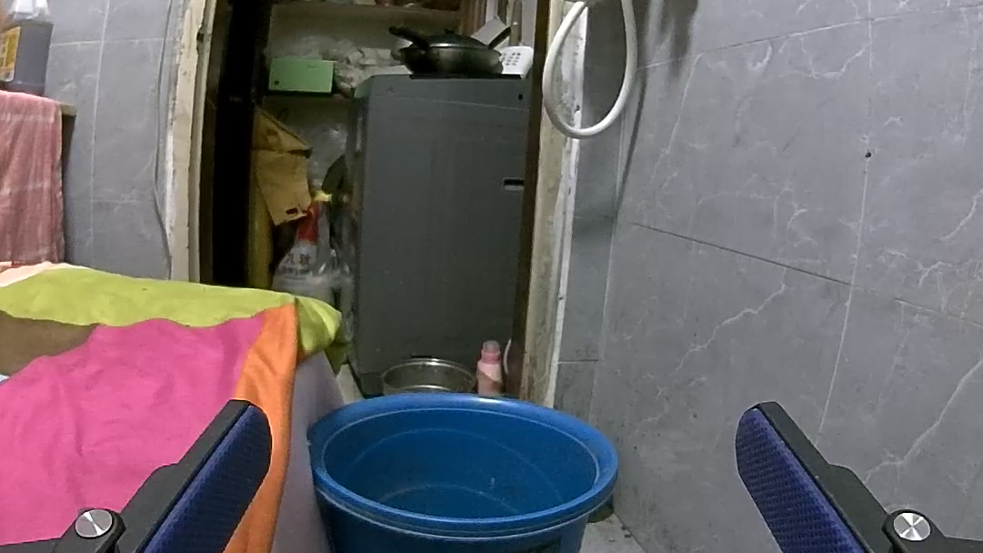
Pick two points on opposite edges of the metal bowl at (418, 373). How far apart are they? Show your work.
Physical span ~ 22.8 cm
Edge pixels: (383, 376), (473, 374)
Apparent span = sqrt((473 - 383)**2 + (376 - 374)**2) = 90 px
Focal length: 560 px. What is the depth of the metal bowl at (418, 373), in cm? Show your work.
Distance = focal length * physical span / apparent span = 560 * 22.8 / 90 = 141.9 cm
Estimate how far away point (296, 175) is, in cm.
187.8
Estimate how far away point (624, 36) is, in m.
1.011
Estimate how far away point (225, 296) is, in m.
0.496
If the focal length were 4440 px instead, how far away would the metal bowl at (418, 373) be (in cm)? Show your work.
Distance = focal length * physical span / apparent span = 4440 * 22.8 / 90 = 1124.8 cm
